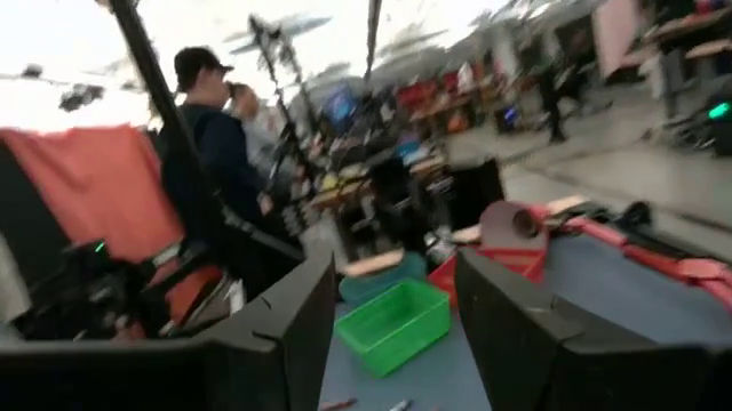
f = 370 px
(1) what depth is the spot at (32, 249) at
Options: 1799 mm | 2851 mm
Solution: 1799 mm
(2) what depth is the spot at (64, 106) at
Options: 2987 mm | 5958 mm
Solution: 2987 mm
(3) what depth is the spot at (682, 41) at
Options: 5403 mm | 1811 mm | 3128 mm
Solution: 3128 mm
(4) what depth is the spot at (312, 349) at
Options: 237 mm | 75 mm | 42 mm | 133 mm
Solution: 75 mm
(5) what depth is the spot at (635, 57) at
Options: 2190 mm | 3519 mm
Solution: 3519 mm
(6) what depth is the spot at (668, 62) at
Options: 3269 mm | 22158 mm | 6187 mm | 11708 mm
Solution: 3269 mm
